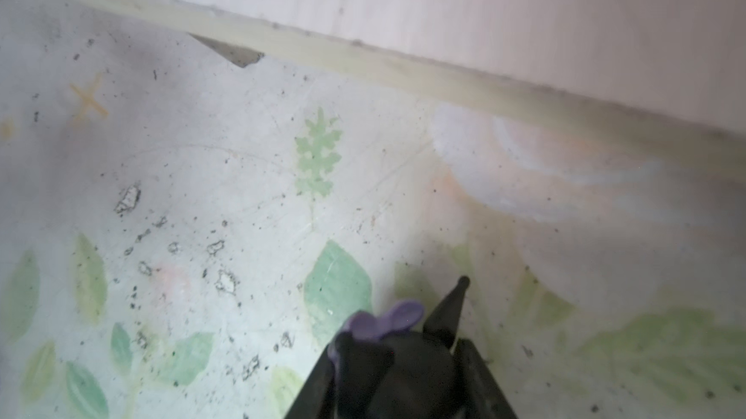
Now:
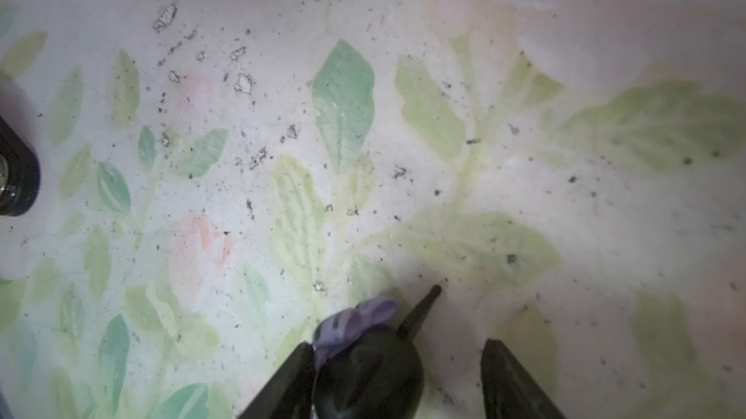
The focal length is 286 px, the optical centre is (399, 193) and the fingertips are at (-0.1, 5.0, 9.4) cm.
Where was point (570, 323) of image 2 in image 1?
out of view
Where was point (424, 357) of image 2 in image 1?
out of view
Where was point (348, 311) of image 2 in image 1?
out of view
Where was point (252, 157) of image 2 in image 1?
[244, 366]
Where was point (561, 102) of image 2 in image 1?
[574, 324]
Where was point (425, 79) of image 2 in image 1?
[426, 291]
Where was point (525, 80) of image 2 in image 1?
[533, 298]
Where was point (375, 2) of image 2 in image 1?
[363, 201]
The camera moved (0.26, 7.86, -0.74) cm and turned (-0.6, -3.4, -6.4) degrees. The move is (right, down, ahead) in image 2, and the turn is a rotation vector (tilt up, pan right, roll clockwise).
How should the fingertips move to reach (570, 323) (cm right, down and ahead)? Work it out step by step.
Match in image 1: out of view, so can't triangulate
Depth ≈ 9.8 cm
Right of the camera ≈ 5.9 cm
Down from the camera ≈ 4.2 cm
From the fingertips = (right, down, depth) - fingertips = (5.9, 4.2, 9.8) - (-0.1, 5.0, 9.4) = (6.0, -0.8, 0.4) cm
Between the fingers? no
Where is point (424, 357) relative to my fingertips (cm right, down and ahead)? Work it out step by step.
Match in image 1: out of view, so can't triangulate
Depth ≈ 11.1 cm
Right of the camera ≈ 1.0 cm
Down from the camera ≈ 5.9 cm
From the fingertips = (right, down, depth) - fingertips = (1.0, 5.9, 11.1) - (-0.1, 5.0, 9.4) = (1.1, 0.9, 1.7) cm
Between the fingers? maybe
